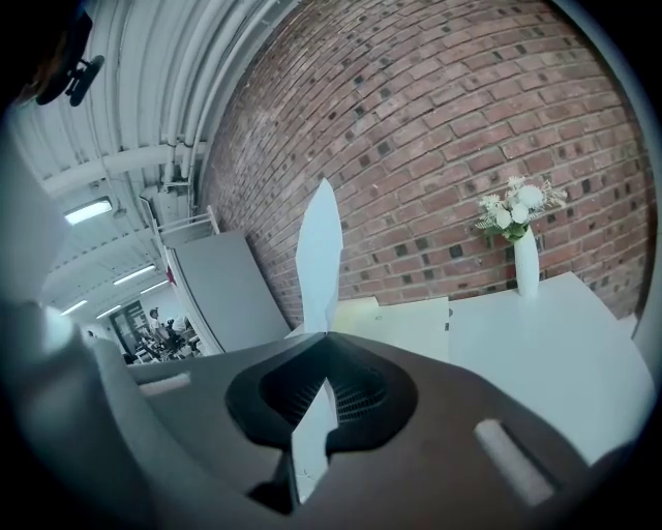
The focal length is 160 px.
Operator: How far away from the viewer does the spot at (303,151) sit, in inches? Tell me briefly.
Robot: The spot at (303,151) has a depth from the camera of 25.0 in.
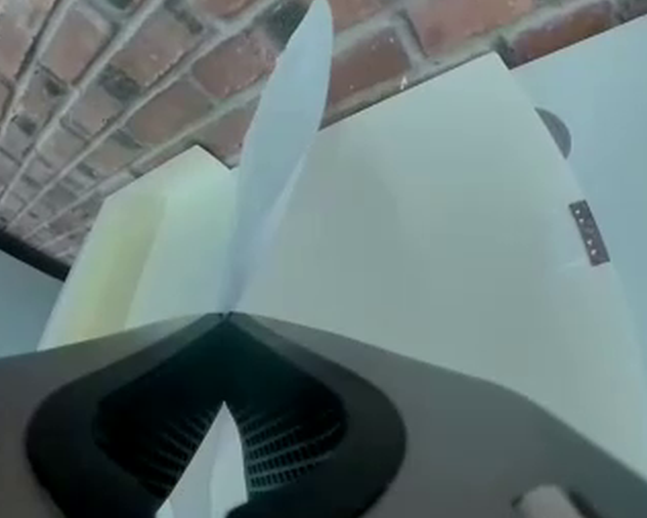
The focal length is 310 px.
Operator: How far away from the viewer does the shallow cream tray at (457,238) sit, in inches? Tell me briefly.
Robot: The shallow cream tray at (457,238) has a depth from the camera of 7.8 in.
